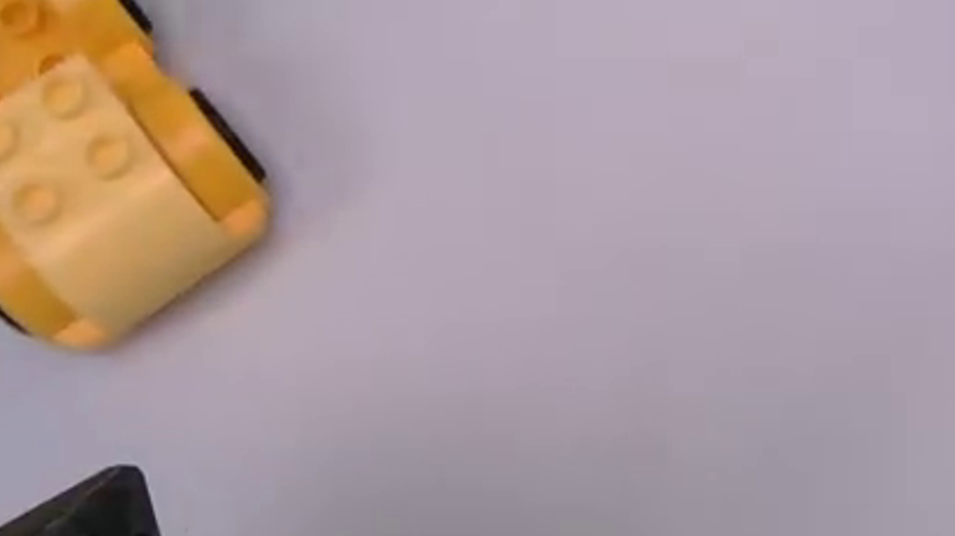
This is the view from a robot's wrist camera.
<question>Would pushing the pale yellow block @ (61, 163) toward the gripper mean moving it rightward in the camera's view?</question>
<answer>yes</answer>
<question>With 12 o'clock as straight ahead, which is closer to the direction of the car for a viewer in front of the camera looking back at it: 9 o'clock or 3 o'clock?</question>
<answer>3 o'clock</answer>
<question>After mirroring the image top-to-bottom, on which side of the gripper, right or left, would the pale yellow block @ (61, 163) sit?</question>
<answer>left</answer>
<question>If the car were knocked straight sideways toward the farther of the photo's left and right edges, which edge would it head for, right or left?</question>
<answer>right</answer>
